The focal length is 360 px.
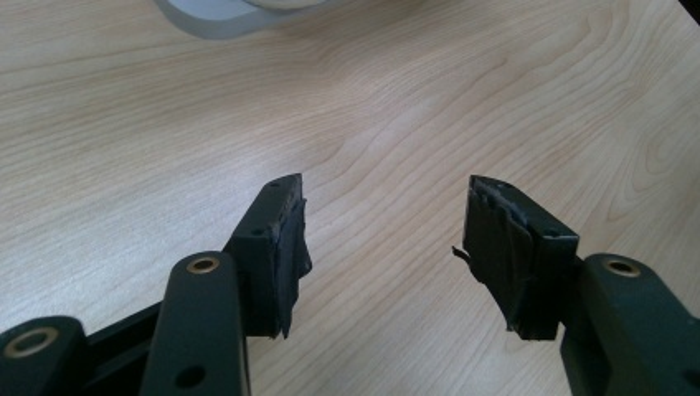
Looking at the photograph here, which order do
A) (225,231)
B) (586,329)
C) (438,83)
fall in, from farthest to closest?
(438,83) > (225,231) > (586,329)

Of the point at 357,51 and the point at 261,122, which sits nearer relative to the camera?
the point at 261,122

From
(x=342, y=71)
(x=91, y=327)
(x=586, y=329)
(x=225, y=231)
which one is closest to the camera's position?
(x=586, y=329)

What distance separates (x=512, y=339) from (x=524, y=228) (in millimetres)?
128

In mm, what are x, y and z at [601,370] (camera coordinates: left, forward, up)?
(-44, 63, -30)

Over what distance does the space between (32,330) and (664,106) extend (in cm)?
43.0

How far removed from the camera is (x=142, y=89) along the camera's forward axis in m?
0.15

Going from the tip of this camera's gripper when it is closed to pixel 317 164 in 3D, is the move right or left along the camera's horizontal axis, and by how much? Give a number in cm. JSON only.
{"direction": "left", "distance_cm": 2.5}

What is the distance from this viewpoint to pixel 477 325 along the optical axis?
173 mm

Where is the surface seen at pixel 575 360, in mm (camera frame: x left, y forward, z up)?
(-43, 68, -31)

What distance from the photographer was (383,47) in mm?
215

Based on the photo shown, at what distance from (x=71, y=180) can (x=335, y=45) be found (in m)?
0.14

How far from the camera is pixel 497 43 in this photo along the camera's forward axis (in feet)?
0.84

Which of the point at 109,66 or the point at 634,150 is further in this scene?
the point at 634,150

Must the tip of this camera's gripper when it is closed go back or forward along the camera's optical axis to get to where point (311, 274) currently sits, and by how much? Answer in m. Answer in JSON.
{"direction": "forward", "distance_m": 0.041}

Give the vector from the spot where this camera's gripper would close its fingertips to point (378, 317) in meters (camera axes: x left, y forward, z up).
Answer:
(-0.003, 0.045, -0.050)

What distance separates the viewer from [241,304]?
6.4cm

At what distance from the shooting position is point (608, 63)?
1.003ft

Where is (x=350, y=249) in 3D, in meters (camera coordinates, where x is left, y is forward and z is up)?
(0.000, 0.163, -0.024)

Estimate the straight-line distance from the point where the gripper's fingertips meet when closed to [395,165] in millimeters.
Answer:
80

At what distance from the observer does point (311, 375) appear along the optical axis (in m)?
0.14

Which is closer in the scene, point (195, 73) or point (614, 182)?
point (195, 73)

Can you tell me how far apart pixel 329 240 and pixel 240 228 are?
0.09m

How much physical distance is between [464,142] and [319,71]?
3.67 inches

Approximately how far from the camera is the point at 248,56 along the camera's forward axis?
17.8cm

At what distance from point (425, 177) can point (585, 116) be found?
0.16 m

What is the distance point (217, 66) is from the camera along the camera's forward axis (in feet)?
0.56
